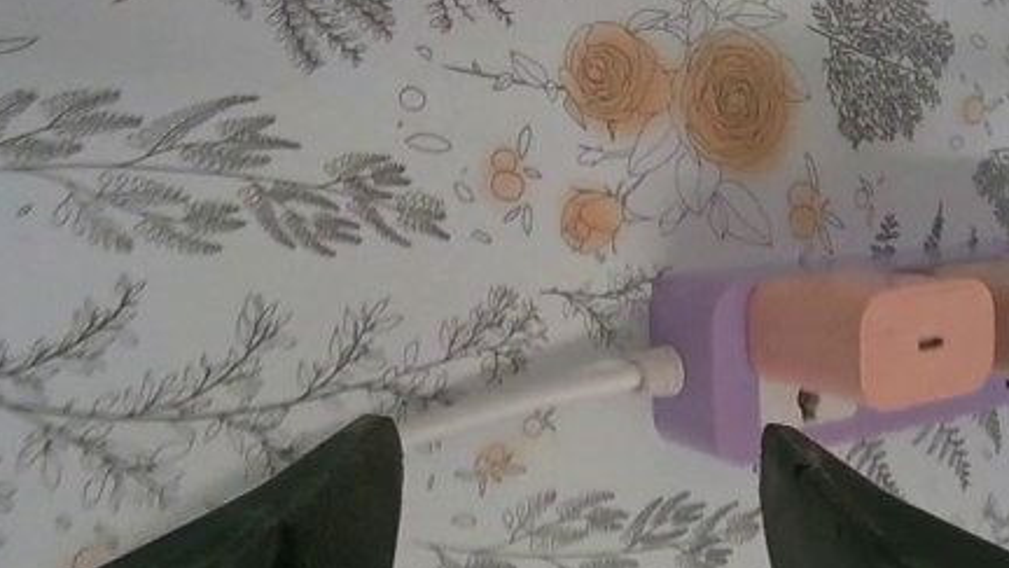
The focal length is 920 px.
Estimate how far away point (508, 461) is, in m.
0.246
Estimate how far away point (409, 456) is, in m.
0.234
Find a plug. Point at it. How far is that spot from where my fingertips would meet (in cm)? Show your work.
Where the fingertips would meet: at (578, 437), depth ≈ 14.9 cm
Plug: at (877, 337), depth ≈ 20.2 cm
Forward = object depth − fingertip depth = 20.2 − 14.9 = 5.3 cm
Right of the fingertips ≈ 6.7 cm
Down from the fingertips ≈ -1.5 cm
Distance = √(forward² + right² + down²) = √(5.3² + 6.7² + (-1.5)²) = 8.7 cm
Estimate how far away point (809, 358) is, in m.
0.217
